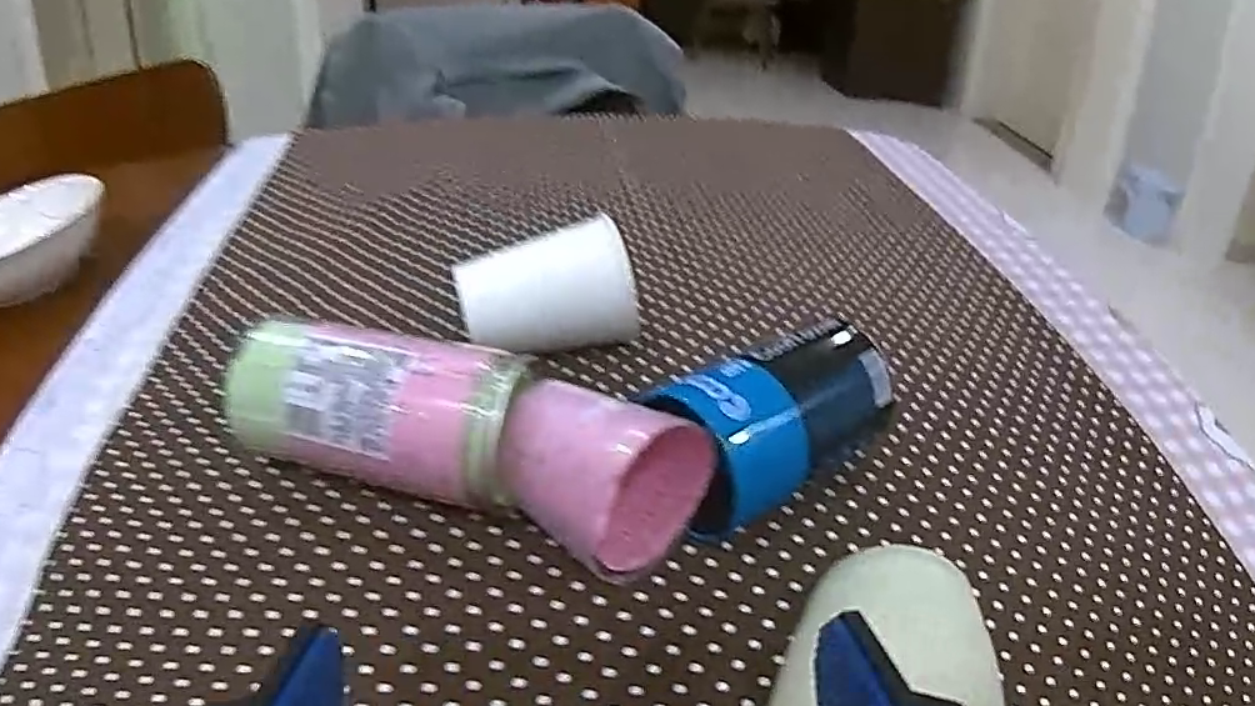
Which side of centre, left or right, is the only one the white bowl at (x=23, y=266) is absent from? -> Right.
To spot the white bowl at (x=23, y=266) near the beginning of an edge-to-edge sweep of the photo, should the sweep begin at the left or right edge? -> Left.
